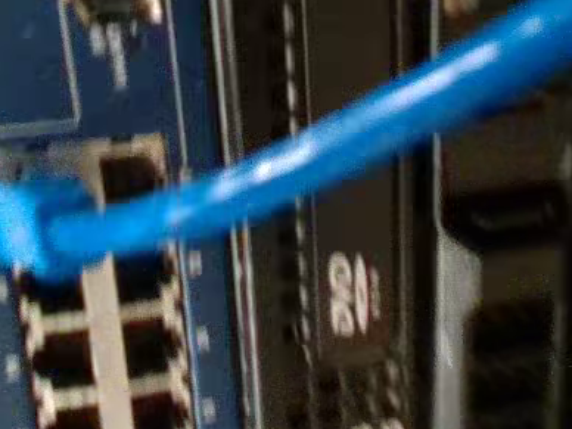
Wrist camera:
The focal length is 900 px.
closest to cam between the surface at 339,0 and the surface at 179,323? the surface at 339,0
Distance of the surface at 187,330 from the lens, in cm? around 15.3 cm
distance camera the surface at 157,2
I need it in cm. around 13.4 cm
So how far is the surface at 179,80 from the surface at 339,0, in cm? around 2.7 cm
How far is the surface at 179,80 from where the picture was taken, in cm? around 13.9 cm
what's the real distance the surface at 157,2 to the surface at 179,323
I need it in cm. around 5.3 cm
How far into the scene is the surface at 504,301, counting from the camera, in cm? around 14.9 cm
